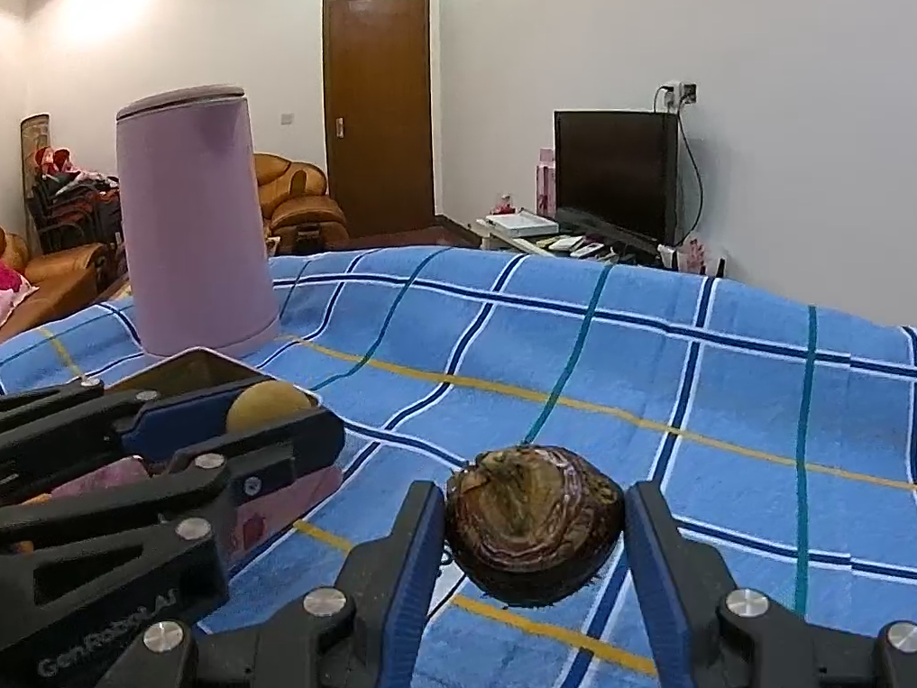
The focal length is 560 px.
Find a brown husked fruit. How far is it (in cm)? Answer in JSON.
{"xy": [536, 534], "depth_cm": 11.2}
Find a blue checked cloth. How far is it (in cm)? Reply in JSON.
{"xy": [840, 437], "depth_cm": 29.5}
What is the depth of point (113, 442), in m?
0.132
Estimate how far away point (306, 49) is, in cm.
360.0
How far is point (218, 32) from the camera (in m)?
3.229
